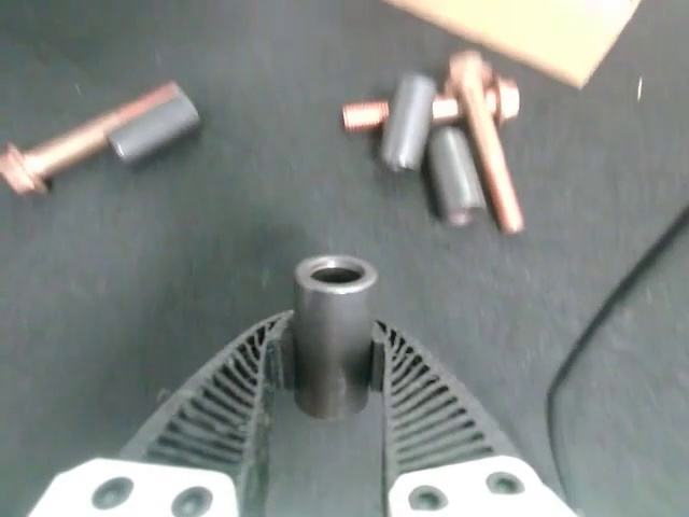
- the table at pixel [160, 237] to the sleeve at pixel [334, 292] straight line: 11.1 centimetres
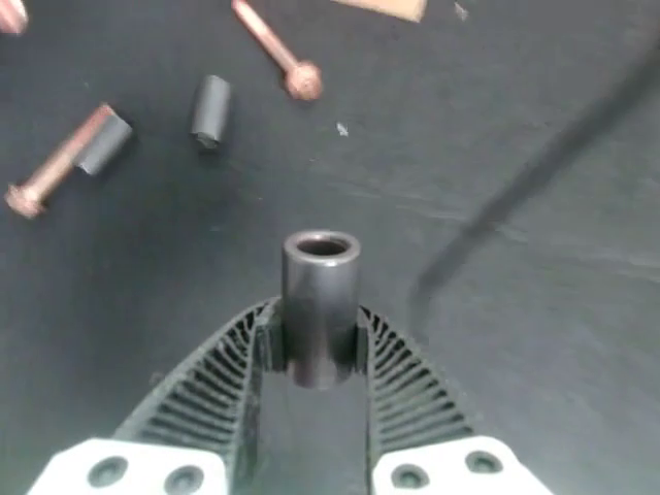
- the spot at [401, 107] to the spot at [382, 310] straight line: 11.7 centimetres
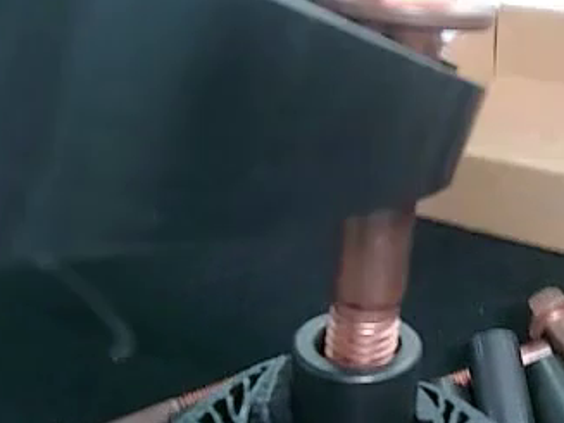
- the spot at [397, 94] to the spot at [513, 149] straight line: 30.9 centimetres
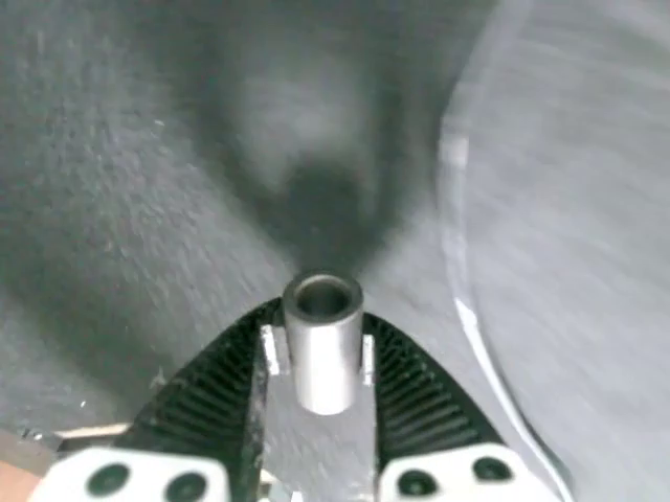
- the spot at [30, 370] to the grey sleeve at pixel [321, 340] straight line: 15.1 centimetres
